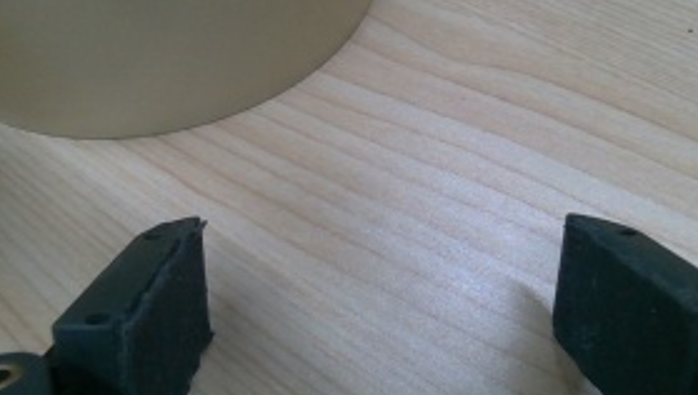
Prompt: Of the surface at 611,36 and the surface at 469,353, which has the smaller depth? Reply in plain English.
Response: The surface at 469,353 is the nearer one.

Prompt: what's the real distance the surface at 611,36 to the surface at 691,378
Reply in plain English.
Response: ~110mm

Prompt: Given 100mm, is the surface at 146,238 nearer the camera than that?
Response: Yes

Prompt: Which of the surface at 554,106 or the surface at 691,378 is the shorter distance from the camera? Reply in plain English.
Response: The surface at 691,378, it seems.

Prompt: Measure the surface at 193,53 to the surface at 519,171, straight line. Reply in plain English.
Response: 74mm or so.

